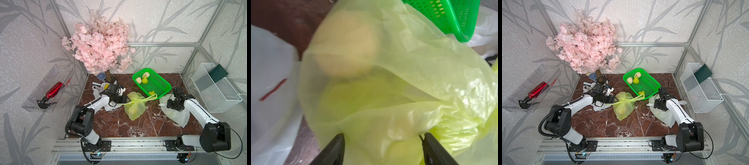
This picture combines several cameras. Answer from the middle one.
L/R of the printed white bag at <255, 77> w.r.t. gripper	Left
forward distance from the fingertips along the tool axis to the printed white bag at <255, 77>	2.2 centimeters
